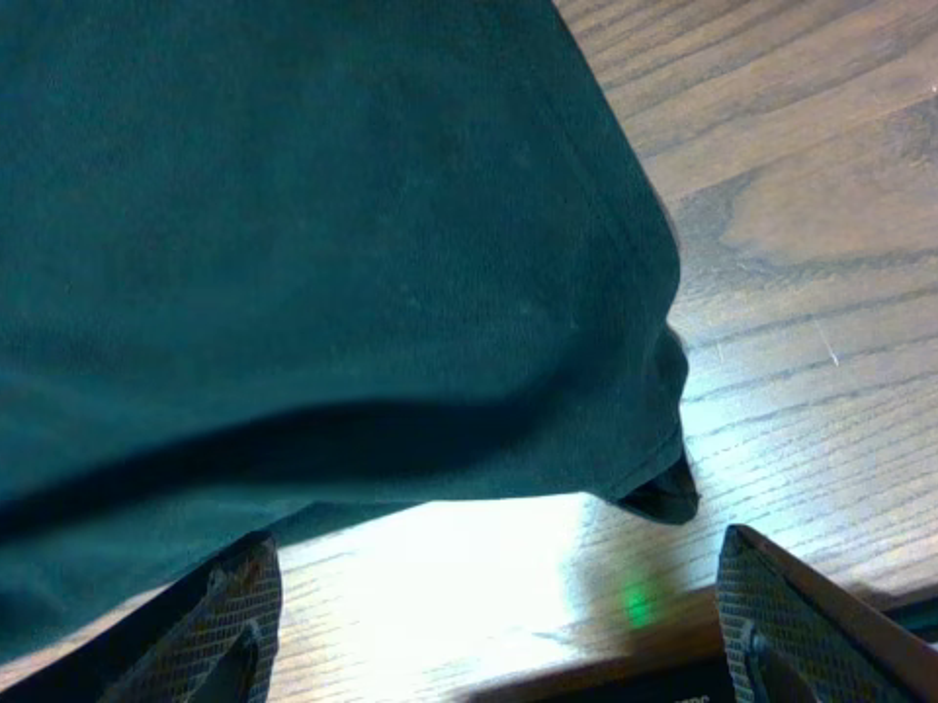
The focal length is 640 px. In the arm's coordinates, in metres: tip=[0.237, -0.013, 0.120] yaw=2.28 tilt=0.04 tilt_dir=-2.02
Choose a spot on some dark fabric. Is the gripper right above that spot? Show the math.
Dark fabric: pixel (276, 260)
Spot straight below the gripper: (502, 309)
Error right in the image ≈ -0.074 m
Error up in the image ≈ 0.016 m
Image right, in the arm's axes = (cos(yaw), sin(yaw)) = (cos(2.28), sin(2.28)) = (-0.651, 0.759)
Image up, in the arm's axes = (-sin(yaw), cos(yaw)) = (-0.759, -0.651)
Move = error right * image right + error up * image up = -0.074 * (-0.651, 0.759) + 0.016 * (-0.759, -0.651) = (0.036, -0.067) m
New position = tip + move = (0.237, -0.013) + (0.036, -0.067) = (0.273, -0.080) m
Length of the move = sqrt(0.036^2 + (-0.067)^2) = 0.076 m
Lined up (within 0.02 m)? 0.076 >= 0.02, so no
